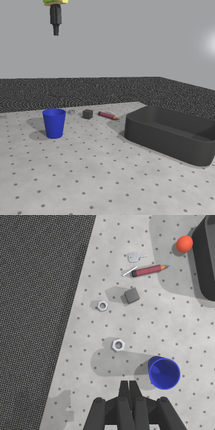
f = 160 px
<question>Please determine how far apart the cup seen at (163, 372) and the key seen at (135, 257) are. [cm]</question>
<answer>33.2 cm</answer>
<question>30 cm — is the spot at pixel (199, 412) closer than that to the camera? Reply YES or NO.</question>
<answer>NO</answer>
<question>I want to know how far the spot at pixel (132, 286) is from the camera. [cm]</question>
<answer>45.4 cm</answer>
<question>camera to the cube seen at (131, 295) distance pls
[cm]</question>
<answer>42.3 cm</answer>
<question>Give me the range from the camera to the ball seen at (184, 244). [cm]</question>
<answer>40.4 cm</answer>
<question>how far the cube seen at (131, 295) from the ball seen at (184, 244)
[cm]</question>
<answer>19.1 cm</answer>
